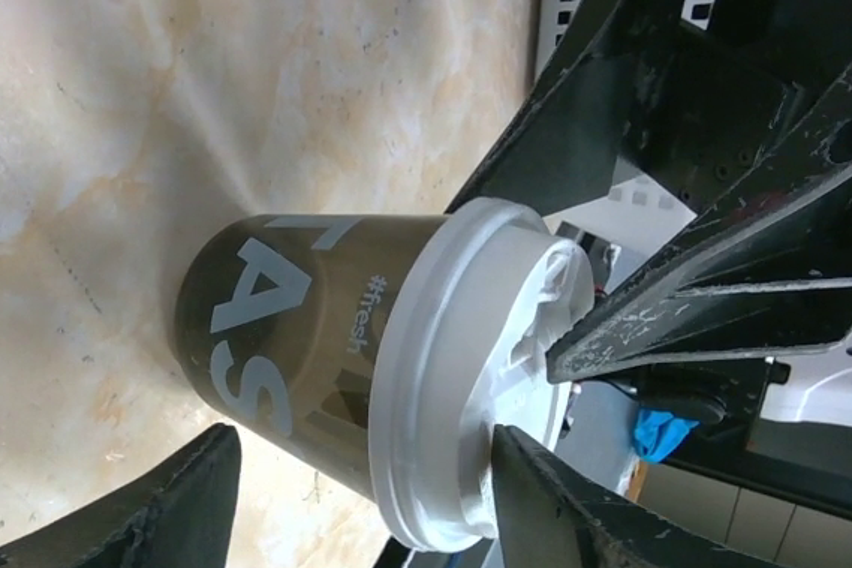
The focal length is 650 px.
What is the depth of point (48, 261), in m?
0.161
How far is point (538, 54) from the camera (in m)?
0.351
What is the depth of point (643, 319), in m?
0.159
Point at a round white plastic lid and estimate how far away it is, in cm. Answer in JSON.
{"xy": [496, 292], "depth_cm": 13.2}
